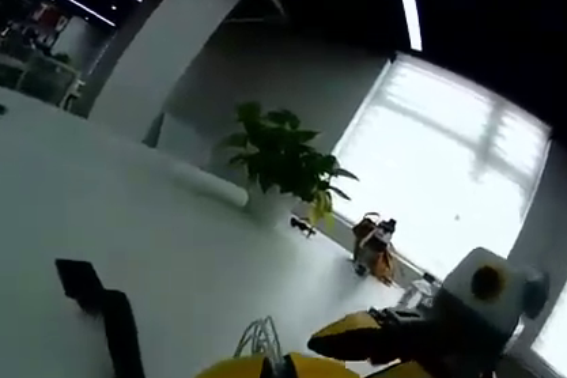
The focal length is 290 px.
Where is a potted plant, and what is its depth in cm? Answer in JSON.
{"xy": [287, 172], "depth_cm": 82.1}
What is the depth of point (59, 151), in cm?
37.8
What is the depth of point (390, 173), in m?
2.188
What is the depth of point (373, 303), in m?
0.708
